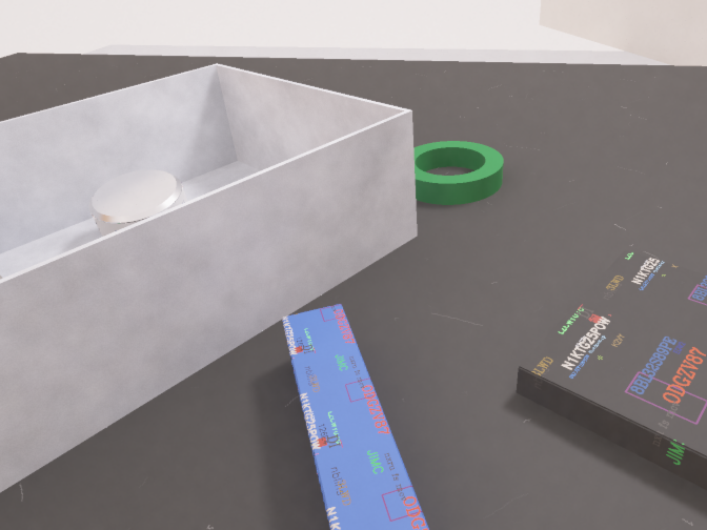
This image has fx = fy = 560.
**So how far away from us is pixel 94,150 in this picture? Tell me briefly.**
59.2 cm from the camera.

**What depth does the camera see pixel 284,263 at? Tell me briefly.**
Around 42.2 cm.

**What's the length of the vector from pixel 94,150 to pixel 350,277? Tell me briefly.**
The distance is about 31.4 cm.

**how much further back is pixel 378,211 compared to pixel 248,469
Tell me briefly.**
Pixel 378,211 is 14.8 cm farther back.

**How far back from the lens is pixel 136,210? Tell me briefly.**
About 51.8 cm from the camera.

